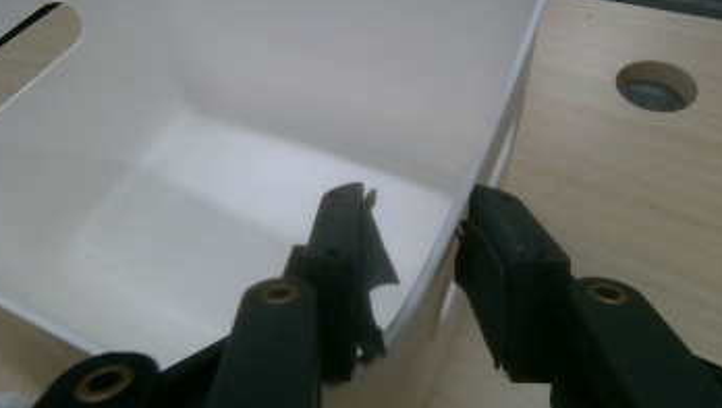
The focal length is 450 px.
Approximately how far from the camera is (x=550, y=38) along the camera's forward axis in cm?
32.9

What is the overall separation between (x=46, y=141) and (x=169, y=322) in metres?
0.130

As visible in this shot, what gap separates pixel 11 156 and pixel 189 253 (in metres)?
0.110

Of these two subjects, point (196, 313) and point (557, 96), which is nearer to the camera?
point (196, 313)

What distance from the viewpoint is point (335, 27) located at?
0.815ft

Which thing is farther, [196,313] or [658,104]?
[658,104]

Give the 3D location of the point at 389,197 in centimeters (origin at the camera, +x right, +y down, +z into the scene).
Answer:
(1.7, -0.4, 26.7)

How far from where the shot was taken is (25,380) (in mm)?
249

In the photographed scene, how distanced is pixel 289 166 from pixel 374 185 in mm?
57

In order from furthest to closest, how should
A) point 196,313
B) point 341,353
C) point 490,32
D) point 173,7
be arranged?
1. point 173,7
2. point 196,313
3. point 490,32
4. point 341,353

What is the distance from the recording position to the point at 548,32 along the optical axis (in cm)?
33.2

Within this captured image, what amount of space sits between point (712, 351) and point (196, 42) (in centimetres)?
33.5

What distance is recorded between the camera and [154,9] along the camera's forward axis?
281mm

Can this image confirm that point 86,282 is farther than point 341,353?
Yes

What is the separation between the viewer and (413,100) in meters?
0.253

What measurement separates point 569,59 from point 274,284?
12.37 inches

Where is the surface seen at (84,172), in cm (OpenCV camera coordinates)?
(-17.2, -1.9, 28.4)

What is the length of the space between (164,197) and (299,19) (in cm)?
13.8

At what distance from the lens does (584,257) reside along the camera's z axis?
237mm

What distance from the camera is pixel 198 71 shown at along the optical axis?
1.009 feet

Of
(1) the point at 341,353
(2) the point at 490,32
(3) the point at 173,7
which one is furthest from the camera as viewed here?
(3) the point at 173,7

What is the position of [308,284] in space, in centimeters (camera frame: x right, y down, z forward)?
(-0.8, 1.3, 7.2)

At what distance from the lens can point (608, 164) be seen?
26.4 cm
